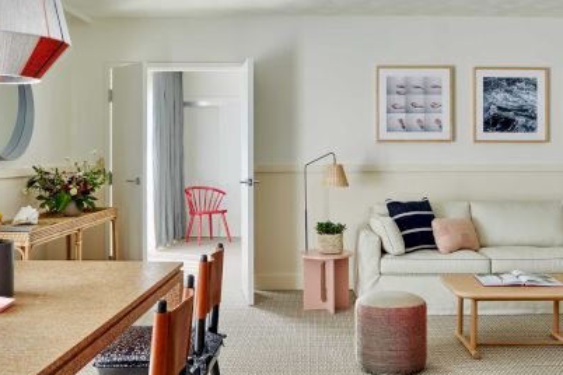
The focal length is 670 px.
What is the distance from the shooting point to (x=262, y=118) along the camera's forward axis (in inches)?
241

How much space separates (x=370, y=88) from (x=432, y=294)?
2005 mm

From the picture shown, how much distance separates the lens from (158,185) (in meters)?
8.62

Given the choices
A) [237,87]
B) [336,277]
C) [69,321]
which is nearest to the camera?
[69,321]

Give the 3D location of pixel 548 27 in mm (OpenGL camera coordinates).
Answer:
(2411, 1449, -5969)

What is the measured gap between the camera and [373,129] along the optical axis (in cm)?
604

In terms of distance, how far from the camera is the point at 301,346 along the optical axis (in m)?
4.24

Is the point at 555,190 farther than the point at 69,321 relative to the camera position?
Yes

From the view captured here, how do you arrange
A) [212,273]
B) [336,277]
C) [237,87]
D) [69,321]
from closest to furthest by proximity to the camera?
1. [69,321]
2. [212,273]
3. [336,277]
4. [237,87]

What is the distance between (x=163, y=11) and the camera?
593 centimetres

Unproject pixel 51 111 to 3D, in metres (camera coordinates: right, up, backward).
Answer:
(-1.99, 0.66, -5.90)

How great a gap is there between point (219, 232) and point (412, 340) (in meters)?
6.39

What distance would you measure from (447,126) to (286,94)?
1.49 metres

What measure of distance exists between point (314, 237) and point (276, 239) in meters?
0.35

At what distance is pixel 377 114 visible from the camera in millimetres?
6021

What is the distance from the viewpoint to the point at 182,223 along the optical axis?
954 centimetres

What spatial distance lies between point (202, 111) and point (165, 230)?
6.48ft

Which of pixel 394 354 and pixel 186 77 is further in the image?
pixel 186 77

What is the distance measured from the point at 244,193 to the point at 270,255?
2.85ft

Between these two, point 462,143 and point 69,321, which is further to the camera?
point 462,143

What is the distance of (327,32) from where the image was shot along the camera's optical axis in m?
6.06

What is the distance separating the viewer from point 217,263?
241cm

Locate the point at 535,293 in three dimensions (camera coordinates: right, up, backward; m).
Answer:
(1.49, -0.62, -3.84)
